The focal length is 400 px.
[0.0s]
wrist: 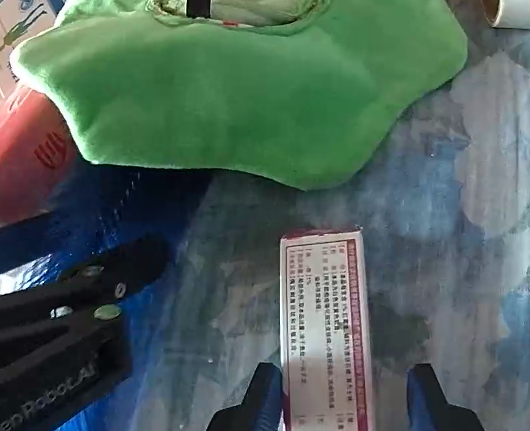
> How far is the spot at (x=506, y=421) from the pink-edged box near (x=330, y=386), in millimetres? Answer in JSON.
{"answer_mm": 61}
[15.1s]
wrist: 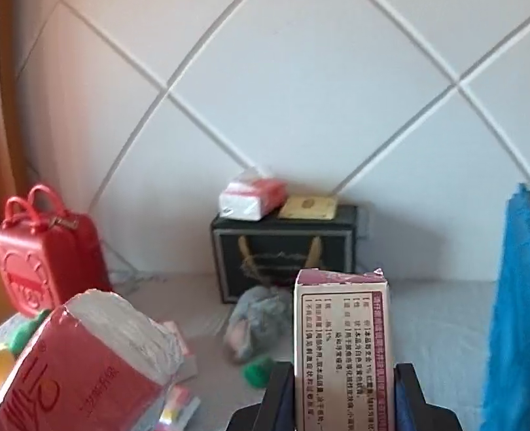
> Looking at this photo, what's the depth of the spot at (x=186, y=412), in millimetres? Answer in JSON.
{"answer_mm": 528}
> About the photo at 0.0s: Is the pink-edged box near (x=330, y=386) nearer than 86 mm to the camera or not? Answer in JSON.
{"answer": false}
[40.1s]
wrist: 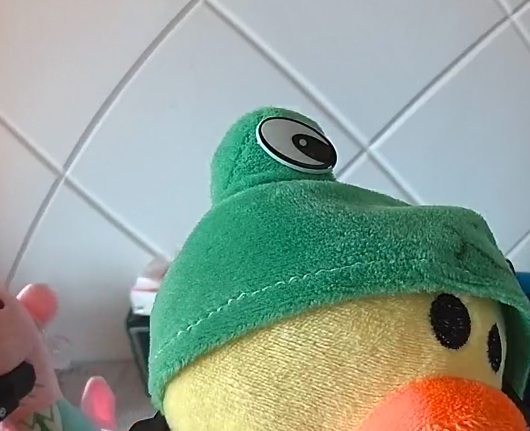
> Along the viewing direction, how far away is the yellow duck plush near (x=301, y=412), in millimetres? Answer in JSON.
{"answer_mm": 75}
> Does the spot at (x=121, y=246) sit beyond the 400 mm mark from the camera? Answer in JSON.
{"answer": true}
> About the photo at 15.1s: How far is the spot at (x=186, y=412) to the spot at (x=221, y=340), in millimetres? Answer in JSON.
{"answer_mm": 202}
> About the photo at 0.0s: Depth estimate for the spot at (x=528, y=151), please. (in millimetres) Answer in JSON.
{"answer_mm": 139}
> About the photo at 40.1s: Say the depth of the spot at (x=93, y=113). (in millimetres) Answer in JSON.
{"answer_mm": 705}
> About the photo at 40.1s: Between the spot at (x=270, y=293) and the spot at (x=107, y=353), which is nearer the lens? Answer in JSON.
{"answer": "spot at (x=270, y=293)"}
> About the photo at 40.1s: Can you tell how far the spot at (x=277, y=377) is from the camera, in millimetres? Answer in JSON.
{"answer_mm": 78}
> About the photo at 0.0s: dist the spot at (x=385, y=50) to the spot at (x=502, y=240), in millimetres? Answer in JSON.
{"answer_mm": 89}
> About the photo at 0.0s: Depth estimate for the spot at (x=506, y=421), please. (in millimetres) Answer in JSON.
{"answer_mm": 101}
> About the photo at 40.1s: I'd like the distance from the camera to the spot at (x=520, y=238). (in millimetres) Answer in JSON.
{"answer_mm": 790}
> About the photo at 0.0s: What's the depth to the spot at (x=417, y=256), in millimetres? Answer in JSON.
{"answer_mm": 136}
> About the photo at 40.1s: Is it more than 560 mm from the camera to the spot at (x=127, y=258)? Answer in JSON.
{"answer": true}
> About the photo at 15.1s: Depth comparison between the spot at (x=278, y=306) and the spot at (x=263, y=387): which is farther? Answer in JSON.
{"answer": "spot at (x=278, y=306)"}
